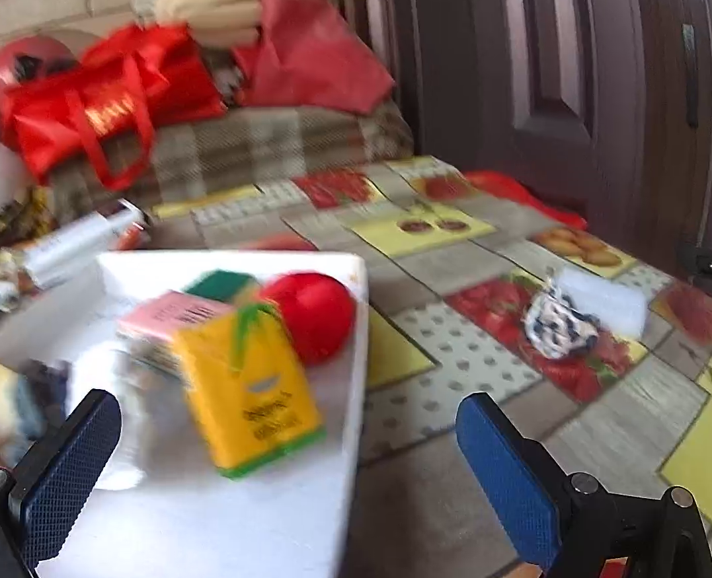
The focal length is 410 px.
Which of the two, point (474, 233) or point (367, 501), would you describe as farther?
point (474, 233)

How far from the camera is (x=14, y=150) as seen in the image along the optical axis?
1.843ft

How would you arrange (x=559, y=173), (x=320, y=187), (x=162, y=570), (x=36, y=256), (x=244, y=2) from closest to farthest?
(x=162, y=570) < (x=36, y=256) < (x=320, y=187) < (x=244, y=2) < (x=559, y=173)

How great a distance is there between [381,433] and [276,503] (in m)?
0.069

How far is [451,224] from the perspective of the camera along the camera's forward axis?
0.485m

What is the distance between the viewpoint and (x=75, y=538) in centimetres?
12.8

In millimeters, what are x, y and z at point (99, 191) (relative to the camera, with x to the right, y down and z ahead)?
(-446, -176, 602)

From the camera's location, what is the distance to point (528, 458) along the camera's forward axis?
0.081 metres

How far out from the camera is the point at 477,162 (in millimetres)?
953

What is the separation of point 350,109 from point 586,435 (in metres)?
0.693

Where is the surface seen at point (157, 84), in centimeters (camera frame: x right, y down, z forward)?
(-32.1, -34.9, 56.4)

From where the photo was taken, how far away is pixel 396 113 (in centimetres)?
78.4

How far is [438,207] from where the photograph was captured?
54.1 centimetres

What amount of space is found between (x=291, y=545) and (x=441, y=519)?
0.221 feet

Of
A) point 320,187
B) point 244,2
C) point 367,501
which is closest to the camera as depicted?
point 367,501

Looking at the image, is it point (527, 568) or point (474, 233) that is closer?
point (527, 568)

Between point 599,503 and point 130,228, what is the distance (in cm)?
46.7

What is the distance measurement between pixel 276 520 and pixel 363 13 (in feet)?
3.336

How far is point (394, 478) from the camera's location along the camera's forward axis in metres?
0.184

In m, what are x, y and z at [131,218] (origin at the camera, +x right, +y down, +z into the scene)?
(-0.248, -0.080, 0.402)

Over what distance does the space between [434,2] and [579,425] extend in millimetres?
883

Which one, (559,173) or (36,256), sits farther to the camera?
(559,173)

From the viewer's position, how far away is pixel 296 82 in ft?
2.278
